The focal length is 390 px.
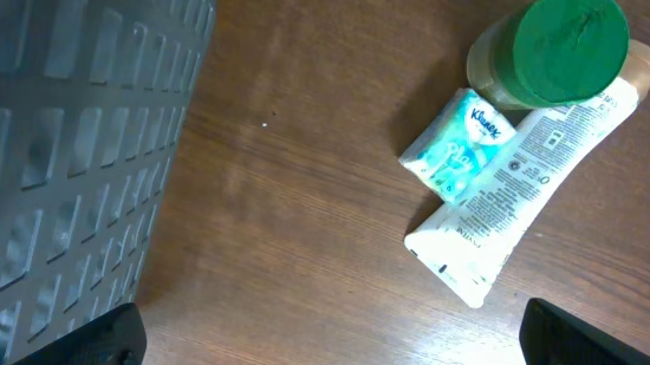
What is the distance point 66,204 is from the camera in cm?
14.8

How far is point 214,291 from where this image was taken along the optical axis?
1.105 ft

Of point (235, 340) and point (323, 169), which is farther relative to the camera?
point (235, 340)

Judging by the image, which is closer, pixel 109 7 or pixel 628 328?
pixel 109 7

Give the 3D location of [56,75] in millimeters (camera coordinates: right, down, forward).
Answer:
(-81, -32, 117)

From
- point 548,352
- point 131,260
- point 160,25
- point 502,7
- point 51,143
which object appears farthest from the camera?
point 502,7

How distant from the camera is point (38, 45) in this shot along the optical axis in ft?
0.34

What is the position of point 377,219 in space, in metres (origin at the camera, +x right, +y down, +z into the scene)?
(0.044, 0.031, 0.321)

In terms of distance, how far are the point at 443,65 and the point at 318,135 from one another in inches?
4.44

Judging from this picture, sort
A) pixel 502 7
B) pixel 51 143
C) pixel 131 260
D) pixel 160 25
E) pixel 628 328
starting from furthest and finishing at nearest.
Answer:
pixel 628 328
pixel 502 7
pixel 131 260
pixel 160 25
pixel 51 143

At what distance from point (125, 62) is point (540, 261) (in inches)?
13.12

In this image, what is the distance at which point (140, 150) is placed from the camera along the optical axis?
8.11 inches

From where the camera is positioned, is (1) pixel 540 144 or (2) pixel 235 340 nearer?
(1) pixel 540 144

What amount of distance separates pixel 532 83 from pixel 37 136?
234 mm

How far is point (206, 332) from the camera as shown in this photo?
34.3cm

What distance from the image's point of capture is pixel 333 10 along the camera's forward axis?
296 mm

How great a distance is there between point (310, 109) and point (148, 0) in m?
0.16

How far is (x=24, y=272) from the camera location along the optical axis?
134mm

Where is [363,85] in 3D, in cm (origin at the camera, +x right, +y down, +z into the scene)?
(3.1, -7.7, 30.4)

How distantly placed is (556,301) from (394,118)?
21.5cm

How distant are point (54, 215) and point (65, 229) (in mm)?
14

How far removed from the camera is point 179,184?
32.2cm

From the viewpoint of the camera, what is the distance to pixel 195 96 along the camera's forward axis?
310 mm
